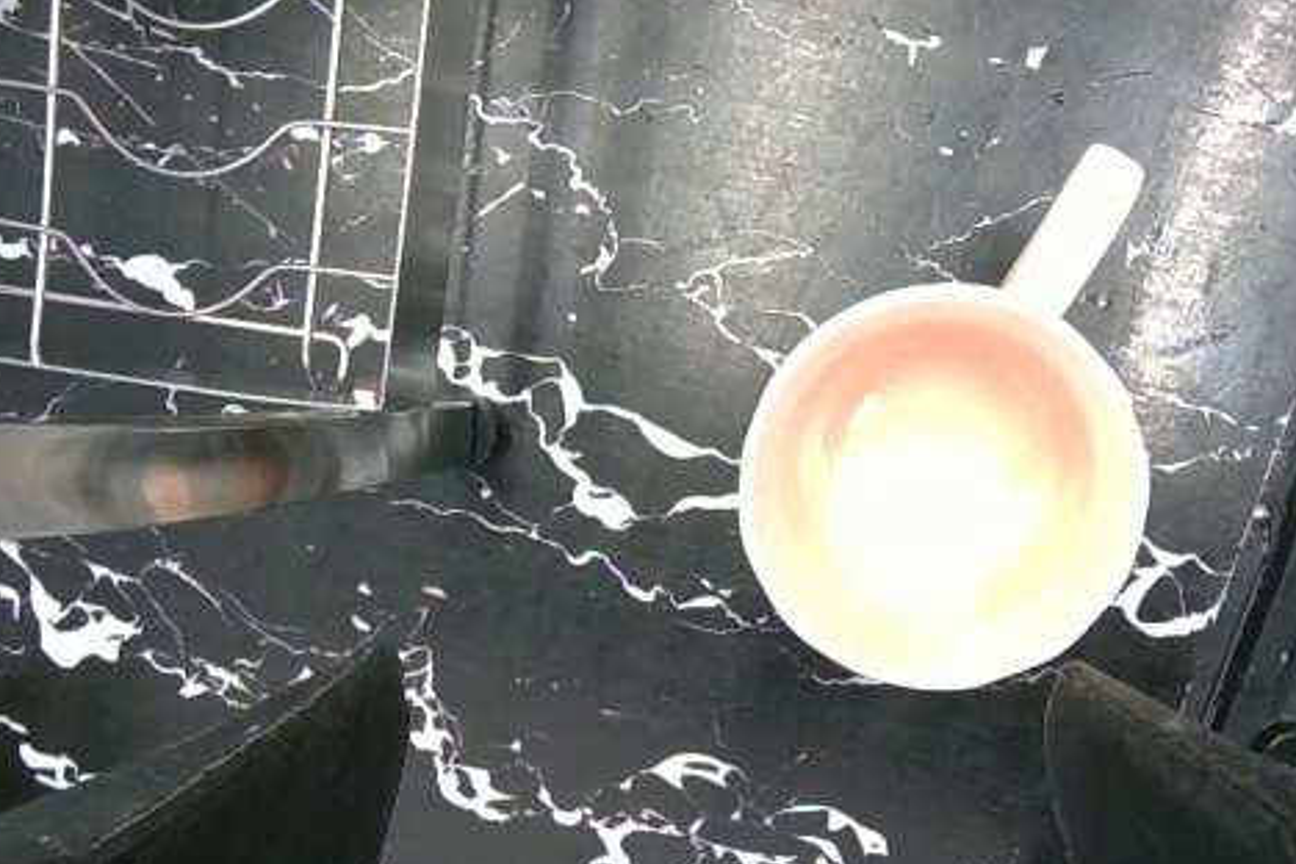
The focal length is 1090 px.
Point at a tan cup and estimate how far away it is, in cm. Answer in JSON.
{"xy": [940, 455], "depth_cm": 31.9}
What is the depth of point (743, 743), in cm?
34.2
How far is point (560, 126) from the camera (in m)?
0.320
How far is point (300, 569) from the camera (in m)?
0.355
